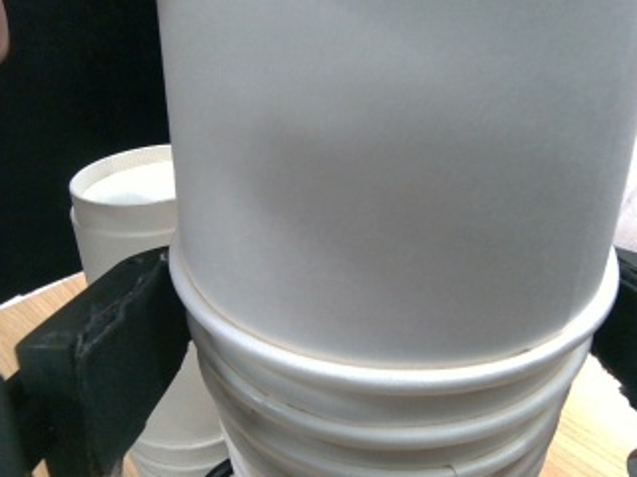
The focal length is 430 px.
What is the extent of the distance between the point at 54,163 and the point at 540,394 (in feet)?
4.158

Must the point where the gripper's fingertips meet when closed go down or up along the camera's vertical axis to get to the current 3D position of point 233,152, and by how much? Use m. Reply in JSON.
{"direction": "up", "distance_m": 0.016}

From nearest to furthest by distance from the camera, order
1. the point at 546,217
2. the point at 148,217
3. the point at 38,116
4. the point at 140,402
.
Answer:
the point at 546,217 < the point at 140,402 < the point at 148,217 < the point at 38,116

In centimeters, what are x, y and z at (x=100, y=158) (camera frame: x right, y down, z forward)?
(-57.1, -21.3, 117.3)

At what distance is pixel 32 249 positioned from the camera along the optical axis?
3.779 ft

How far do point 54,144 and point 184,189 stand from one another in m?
1.222

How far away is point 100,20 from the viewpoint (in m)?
1.043

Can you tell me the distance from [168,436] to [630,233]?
1.824 metres

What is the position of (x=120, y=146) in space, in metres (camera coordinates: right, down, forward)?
(-0.530, -0.249, 1.195)

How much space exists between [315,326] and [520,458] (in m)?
0.043

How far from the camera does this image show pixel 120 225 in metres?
0.145

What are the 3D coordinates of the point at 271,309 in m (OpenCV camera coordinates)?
(-0.006, 0.009, 0.055)

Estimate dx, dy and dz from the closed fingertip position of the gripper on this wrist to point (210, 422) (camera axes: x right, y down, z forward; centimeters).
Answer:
(-6.1, 7.0, 7.1)

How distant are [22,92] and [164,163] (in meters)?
1.062

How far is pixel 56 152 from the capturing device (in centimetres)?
109.9

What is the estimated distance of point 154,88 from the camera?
1195 millimetres

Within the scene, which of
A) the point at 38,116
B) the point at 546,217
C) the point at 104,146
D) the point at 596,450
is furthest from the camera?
the point at 104,146

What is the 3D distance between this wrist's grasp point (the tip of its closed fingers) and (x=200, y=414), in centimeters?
11.5

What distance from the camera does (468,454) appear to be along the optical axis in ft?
0.202

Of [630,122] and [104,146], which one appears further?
[104,146]

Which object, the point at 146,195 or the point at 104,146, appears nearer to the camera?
the point at 146,195

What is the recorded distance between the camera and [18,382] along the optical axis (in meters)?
0.063

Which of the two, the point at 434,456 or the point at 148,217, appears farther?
the point at 148,217

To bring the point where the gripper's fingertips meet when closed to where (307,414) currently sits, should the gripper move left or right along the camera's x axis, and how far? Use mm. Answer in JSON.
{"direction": "left", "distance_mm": 17}

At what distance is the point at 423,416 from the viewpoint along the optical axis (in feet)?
0.182

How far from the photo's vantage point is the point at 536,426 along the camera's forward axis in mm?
65
